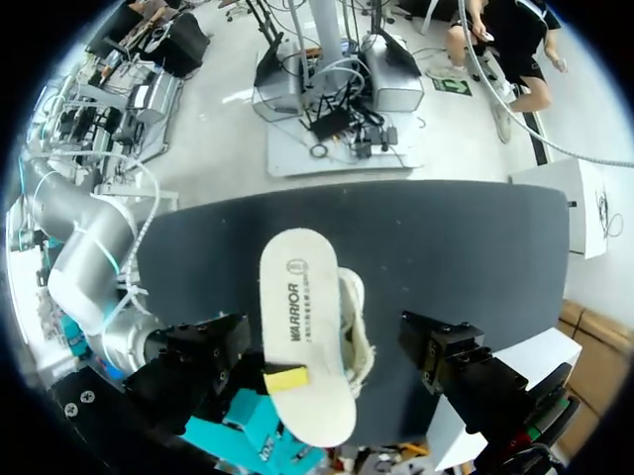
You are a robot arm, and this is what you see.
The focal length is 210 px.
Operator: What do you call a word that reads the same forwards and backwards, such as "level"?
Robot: A word that reads the same in both directions is called a palindrome.
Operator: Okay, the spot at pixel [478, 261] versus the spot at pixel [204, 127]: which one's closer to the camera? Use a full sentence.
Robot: Between the spot at pixel [478, 261] and the spot at pixel [204, 127], the lens is nearest to the spot at pixel [478, 261].
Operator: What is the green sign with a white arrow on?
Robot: The green sign is on the floor.
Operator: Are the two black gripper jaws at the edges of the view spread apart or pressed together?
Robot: The two black gripper jaws are spread apart.
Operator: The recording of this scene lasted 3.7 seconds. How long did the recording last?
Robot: 3.7 seconds
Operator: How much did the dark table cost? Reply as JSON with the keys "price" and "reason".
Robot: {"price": null, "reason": "The photo can't show what the table cost."}
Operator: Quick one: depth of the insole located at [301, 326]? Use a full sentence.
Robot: Seen from the camera, the insole located at [301, 326] lies at a depth of 16.5 centimeters.
